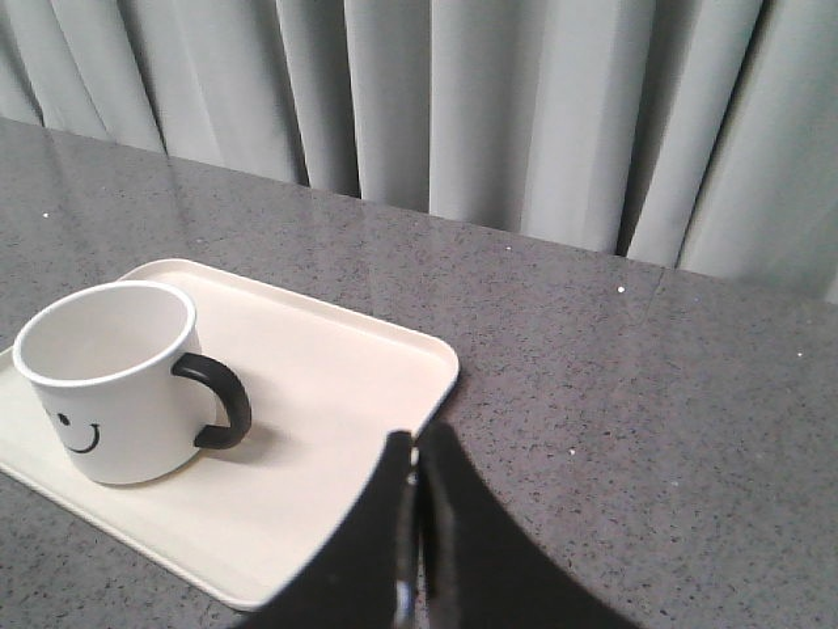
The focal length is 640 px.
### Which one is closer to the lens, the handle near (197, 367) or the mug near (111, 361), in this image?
the handle

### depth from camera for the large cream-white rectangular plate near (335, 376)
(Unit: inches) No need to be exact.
about 18 in

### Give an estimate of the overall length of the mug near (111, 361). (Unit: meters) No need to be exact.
about 0.12 m

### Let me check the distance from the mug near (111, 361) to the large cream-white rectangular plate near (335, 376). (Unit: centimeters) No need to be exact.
about 14 cm

